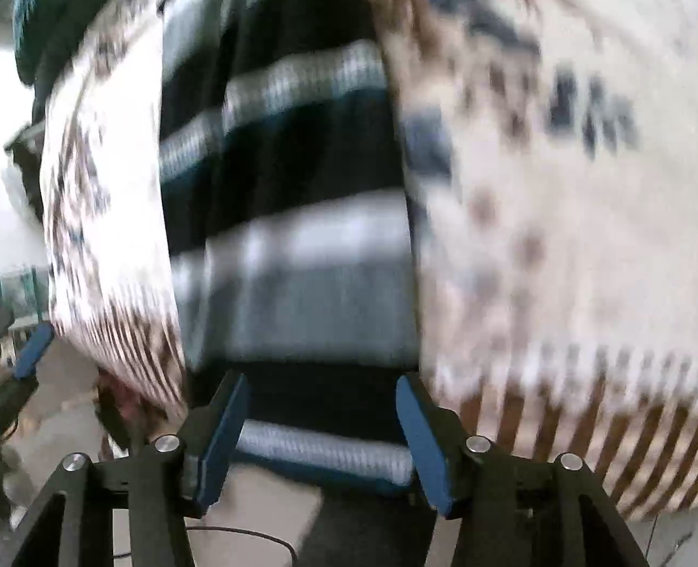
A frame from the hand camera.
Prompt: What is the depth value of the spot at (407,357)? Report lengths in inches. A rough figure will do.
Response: 10 inches

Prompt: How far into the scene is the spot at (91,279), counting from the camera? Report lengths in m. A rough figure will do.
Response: 0.49 metres

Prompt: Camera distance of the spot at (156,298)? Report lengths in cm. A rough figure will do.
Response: 38 centimetres

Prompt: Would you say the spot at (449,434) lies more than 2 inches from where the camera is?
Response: Yes

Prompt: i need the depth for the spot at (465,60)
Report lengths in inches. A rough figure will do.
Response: 8 inches

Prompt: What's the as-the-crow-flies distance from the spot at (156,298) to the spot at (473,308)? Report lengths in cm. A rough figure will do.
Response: 37 centimetres

